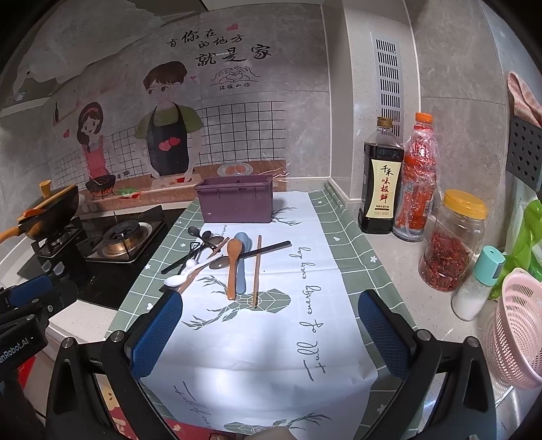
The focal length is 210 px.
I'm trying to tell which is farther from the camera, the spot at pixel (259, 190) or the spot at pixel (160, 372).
The spot at pixel (259, 190).
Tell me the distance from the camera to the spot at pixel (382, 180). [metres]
0.386m.
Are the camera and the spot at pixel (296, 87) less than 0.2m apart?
No.
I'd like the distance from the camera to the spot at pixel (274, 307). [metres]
0.296m.
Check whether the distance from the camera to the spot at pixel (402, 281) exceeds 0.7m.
No.
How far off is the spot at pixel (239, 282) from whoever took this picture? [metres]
0.345m.
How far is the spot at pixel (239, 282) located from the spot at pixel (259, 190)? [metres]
0.225m.
